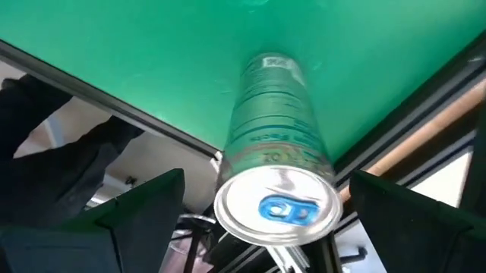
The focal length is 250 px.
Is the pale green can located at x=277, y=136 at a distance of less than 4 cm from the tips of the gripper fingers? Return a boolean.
true
